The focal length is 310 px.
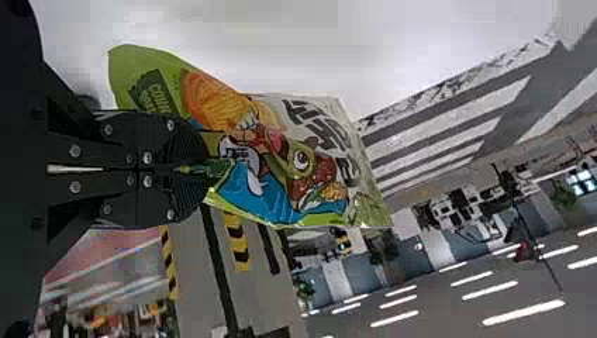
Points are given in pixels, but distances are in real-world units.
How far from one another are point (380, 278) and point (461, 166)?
8474 mm

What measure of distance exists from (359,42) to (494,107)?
3.510 meters

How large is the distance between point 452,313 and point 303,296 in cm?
544.2

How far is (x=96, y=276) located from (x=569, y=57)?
6.157 metres

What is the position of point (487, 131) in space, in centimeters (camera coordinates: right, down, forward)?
(246.6, -48.2, 406.0)

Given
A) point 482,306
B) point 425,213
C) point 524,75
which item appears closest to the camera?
point 524,75

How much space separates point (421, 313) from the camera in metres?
7.200

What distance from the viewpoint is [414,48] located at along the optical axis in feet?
1.403

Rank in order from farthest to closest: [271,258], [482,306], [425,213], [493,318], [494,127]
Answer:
1. [425,213]
2. [482,306]
3. [493,318]
4. [494,127]
5. [271,258]

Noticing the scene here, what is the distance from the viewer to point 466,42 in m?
0.458

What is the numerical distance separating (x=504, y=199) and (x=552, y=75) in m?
6.165

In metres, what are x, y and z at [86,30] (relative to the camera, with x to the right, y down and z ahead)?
(-0.183, -0.116, 0.256)

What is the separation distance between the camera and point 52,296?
4698mm

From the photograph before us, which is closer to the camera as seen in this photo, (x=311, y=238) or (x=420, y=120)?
(x=420, y=120)

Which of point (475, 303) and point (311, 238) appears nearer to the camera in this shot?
point (475, 303)

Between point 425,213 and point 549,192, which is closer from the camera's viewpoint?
point 425,213

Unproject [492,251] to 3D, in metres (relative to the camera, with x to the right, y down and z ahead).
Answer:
(7.411, 3.289, 11.914)

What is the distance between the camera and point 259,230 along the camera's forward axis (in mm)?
2314

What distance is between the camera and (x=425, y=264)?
12590mm

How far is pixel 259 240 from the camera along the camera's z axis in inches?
106.68

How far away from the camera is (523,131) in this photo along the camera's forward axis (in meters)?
4.776

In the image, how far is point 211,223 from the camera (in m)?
1.579

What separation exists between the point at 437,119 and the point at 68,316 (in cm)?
951.8
